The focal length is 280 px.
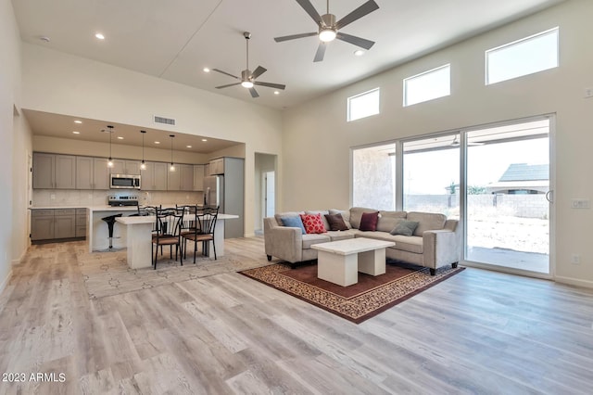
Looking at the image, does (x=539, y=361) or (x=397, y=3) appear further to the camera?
(x=397, y=3)

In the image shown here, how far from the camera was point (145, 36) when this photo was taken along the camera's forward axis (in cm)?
464

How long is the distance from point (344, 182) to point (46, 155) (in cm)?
752

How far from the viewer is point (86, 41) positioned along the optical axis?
15.5ft

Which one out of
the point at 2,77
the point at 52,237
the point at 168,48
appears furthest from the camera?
the point at 52,237

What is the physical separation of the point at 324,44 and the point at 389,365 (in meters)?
3.53

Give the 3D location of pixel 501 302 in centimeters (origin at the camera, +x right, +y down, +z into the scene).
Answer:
(233, 120, 313)

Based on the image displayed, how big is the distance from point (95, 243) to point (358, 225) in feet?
18.7

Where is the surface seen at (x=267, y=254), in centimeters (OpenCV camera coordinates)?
(-54, 105, 509)

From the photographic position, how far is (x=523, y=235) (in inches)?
170

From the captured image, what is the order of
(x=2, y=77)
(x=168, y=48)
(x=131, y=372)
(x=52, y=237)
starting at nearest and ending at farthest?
(x=131, y=372) → (x=2, y=77) → (x=168, y=48) → (x=52, y=237)

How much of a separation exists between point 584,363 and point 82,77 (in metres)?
7.87

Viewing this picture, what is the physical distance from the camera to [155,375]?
185cm

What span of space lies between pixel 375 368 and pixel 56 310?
126 inches

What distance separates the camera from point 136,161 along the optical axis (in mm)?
8242

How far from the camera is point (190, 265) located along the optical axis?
4.73 meters

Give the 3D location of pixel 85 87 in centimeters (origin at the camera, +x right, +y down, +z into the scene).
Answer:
(-410, -214, 536)

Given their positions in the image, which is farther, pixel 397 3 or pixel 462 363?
pixel 397 3

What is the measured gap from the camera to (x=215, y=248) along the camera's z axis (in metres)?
5.39

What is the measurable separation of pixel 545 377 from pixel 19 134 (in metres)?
7.53

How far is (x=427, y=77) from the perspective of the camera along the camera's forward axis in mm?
5406

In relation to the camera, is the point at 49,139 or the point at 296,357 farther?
the point at 49,139

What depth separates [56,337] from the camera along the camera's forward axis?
2324mm
